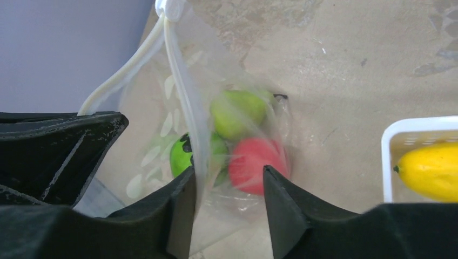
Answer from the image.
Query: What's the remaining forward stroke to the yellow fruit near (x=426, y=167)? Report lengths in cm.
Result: 2.7 cm more.
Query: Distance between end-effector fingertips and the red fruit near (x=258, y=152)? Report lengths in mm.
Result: 128 mm away.
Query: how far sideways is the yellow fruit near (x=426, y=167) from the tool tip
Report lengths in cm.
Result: Looks like 16.2 cm to the right.
